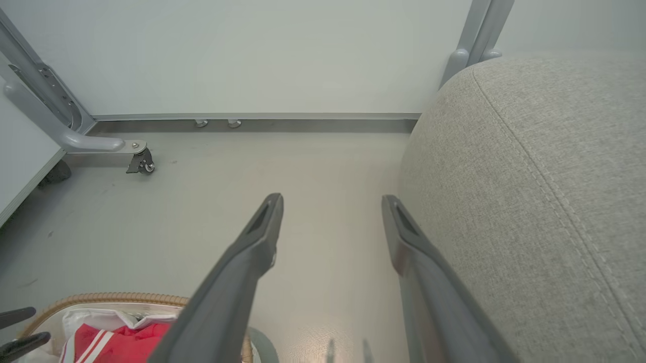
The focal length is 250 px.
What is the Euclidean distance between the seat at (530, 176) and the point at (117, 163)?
About 85.1 centimetres
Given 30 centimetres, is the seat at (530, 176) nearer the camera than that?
Yes
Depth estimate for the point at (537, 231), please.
About 15.8 centimetres
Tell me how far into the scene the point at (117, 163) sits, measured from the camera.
About 65.4 centimetres
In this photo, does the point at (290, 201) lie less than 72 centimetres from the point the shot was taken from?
Yes
